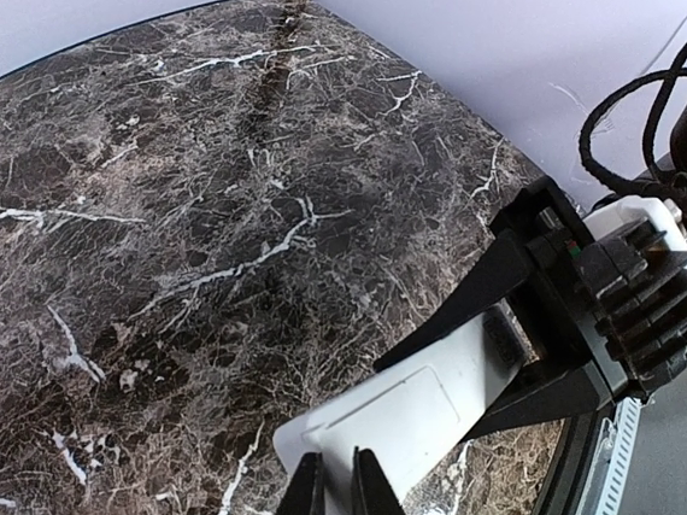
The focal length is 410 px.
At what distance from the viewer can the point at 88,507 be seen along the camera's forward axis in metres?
0.194

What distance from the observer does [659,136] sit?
51.0cm

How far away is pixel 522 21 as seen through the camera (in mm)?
547

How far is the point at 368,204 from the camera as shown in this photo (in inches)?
16.39

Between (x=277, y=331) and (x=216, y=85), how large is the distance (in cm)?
29.9

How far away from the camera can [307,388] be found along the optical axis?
29.6 cm

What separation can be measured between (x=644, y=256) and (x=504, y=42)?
2.151 ft

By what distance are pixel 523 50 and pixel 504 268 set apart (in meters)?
0.594

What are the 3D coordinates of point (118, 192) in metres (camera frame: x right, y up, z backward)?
(-0.194, 0.056, -0.318)

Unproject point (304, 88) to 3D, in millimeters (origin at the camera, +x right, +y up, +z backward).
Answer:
(-48, 210, -486)

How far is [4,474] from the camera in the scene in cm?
17.8

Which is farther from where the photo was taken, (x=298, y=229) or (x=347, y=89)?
(x=347, y=89)

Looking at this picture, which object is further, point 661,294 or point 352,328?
point 352,328

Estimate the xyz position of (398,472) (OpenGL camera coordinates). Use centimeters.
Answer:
(1.6, -6.1, -10.6)

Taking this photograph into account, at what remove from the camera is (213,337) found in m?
0.290

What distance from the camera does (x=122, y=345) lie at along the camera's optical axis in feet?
0.849

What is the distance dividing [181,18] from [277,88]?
0.201 meters

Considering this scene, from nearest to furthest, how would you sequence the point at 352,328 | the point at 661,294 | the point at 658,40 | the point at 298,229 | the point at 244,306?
the point at 661,294
the point at 244,306
the point at 352,328
the point at 298,229
the point at 658,40

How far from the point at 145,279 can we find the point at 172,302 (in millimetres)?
29

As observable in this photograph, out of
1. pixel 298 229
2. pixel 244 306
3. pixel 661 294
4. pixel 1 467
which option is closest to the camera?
pixel 661 294

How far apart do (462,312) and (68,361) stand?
0.255 meters

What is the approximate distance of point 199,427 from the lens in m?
0.252

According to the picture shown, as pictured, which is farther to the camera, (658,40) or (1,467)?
(658,40)
